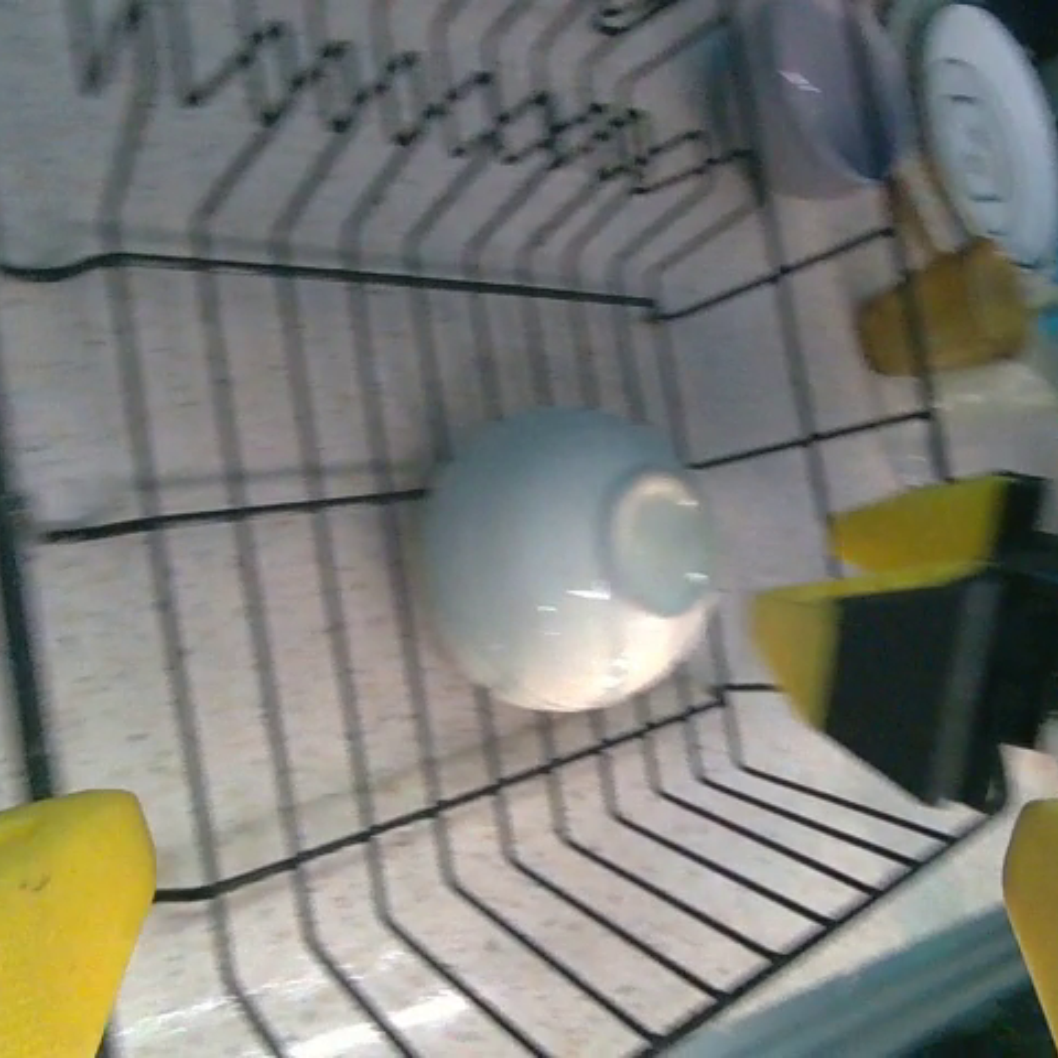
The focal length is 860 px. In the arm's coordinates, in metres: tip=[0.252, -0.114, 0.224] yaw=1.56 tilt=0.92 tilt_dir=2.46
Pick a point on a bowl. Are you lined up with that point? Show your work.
Bowl: pixel (563, 556)
Going straight down, the gripper lands at: (128, 747)
Gap right in the picture ≈ 0.103 m
Gap up in the picture ≈ 0.060 m
Picture right, in the arm's axes = (cos(yaw), sin(yaw)) = (cos(1.56), sin(1.56)) = (0.011, 1.000)
Picture up, in the arm's axes = (-sin(yaw), cos(yaw)) = (-1.000, 0.011)
Move = gap right * picture right + gap up * picture up = 0.103 * (0.011, 1.000) + 0.060 * (-1.000, 0.011) = (-0.059, 0.104) m
Goal = tip + move = (0.252, -0.114) + (-0.059, 0.104) = (0.193, -0.010) m
Distance to move = sqrt((-0.059)^2 + 0.104^2) = 0.120 m
Lined up (within 0.02 m)? 0.120 >= 0.02, so no
